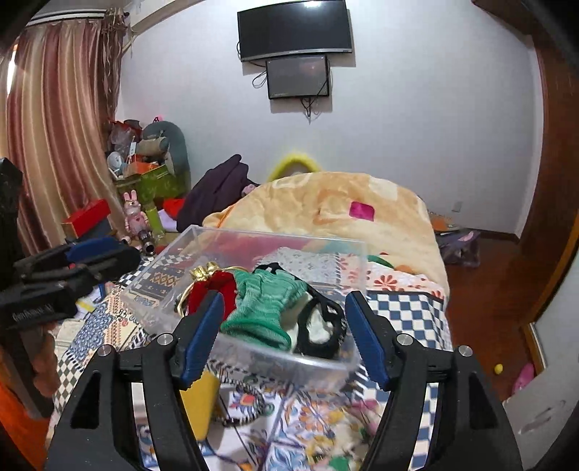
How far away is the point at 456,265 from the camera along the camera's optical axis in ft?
3.824

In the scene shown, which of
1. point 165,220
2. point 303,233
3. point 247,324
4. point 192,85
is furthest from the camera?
point 192,85

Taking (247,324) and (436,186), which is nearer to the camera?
(247,324)

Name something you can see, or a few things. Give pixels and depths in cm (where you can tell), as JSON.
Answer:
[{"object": "yellow sponge", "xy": [197, 402], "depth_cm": 13.6}, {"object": "clear plastic box", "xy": [250, 351]}, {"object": "red velvet pouch", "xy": [225, 284], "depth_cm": 25.6}, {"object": "green knitted glove", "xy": [266, 308], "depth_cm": 19.7}]

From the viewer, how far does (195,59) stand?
3.928 feet

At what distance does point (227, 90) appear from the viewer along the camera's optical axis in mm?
1318

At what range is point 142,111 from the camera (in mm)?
1492

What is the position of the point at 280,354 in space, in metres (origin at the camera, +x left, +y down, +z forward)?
(0.002, 0.083, 0.149)

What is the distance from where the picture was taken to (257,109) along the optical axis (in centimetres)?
136.5

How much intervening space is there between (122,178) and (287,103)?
1336 millimetres

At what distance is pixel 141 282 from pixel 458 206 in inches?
76.33

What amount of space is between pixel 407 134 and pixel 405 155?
0.145 meters

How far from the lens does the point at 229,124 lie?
1.463 meters

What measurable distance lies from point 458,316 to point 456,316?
0.046ft

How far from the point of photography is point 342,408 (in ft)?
0.485

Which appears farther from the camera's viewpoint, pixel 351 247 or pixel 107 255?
pixel 351 247

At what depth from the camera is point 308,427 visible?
149mm

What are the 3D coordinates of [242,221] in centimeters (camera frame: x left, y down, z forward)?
(13.4, -6.2, 73.6)
